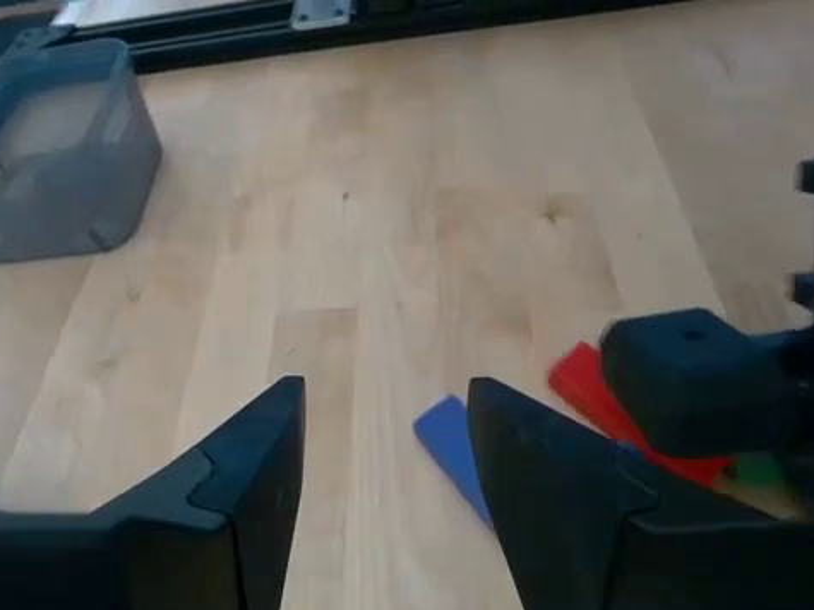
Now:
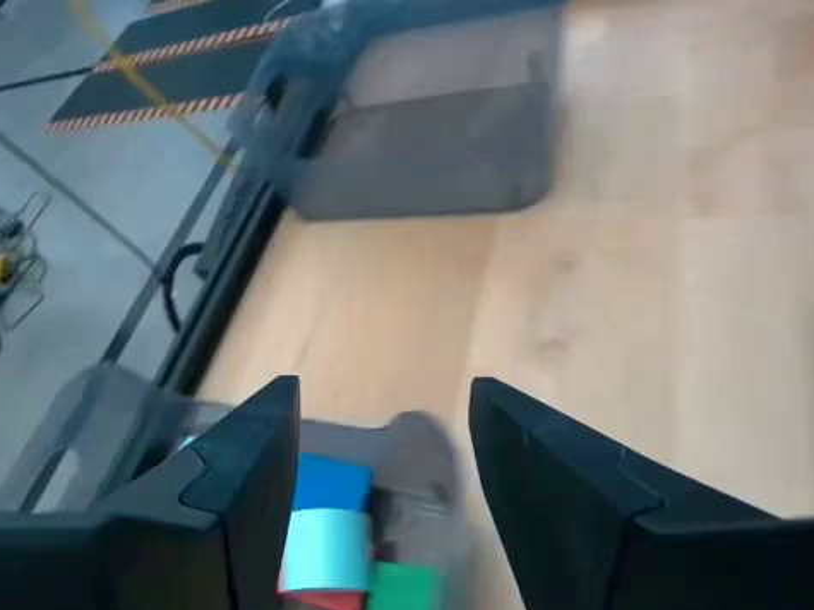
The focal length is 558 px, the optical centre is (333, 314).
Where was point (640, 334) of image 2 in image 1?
[170, 350]
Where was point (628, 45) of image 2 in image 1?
[221, 108]
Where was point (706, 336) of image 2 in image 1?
[213, 346]
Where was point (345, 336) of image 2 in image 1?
out of view
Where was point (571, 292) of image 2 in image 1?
[131, 319]
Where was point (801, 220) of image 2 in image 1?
[292, 251]
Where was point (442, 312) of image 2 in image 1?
[31, 345]
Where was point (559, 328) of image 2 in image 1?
[116, 350]
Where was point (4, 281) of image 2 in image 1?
out of view
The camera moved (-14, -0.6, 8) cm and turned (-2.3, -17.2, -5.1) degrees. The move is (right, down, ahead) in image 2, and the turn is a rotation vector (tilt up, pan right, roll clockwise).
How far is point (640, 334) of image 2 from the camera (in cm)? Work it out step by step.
Match in image 1: (170, 350)
Lens distortion: small
Without the rotation = (170, 350) rotated by (2.3, 17.2, 5.1) degrees = (340, 320)
Shift in x = 340 - 640 = -300 px
Pixels from centre = 340 - 333 = 7 px
Depth = (focal length · move right - pixels from centre · move ahead) / shift = (558 · (-14) - 7 · 8) / (-300) = (-7812 - 56) / (-300) = -7868 / (-300) = 26.2 cm
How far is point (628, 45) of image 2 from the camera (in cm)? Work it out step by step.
Match in image 1: (221, 108)
Lens distortion: small
Without the rotation = (221, 108) rotated by (2.3, 17.2, 5.1) degrees = (409, 82)
Shift in x = 409 - 628 = -219 px
Pixels from centre = 409 - 333 = 76 px
Depth = (focal length · move right - pixels from centre · move ahead) / shift = (558 · (-14) - 76 · 8) / (-219) = (-7812 - 608) / (-219) = -8420 / (-219) = 38.4 cm
